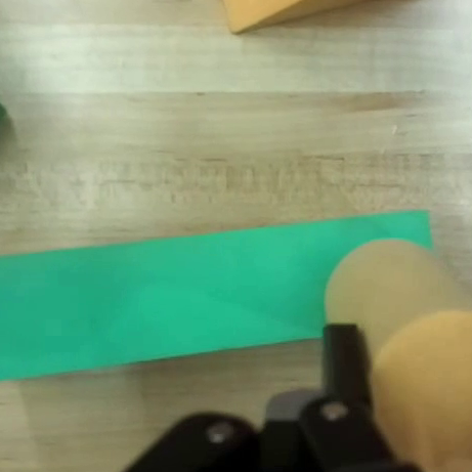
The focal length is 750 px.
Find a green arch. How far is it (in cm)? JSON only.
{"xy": [143, 300], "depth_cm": 22.6}
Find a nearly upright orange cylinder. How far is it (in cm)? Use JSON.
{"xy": [455, 402], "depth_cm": 14.9}
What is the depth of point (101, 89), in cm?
29.5
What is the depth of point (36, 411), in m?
0.295
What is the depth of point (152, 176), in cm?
30.0
